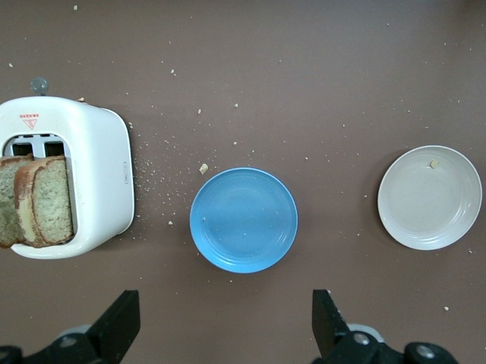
A grasp on the bread slice at <42, 205> requires a jaw opening of about seven centimetres.
The width across the plate at <244, 210> works out to twenty centimetres.
Of the plate at <244, 210> and the white toaster, the one with the larger depth is the plate.
The longest side of the bread slice at <42, 205> is approximately ten centimetres.
